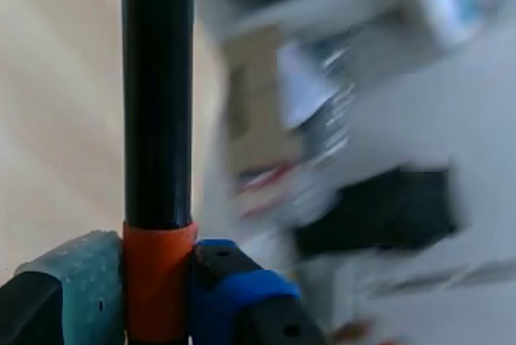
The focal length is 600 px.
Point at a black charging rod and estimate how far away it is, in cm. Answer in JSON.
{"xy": [155, 62], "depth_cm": 10.0}
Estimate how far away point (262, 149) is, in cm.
196.5
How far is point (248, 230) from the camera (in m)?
2.10
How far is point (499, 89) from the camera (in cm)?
208.8
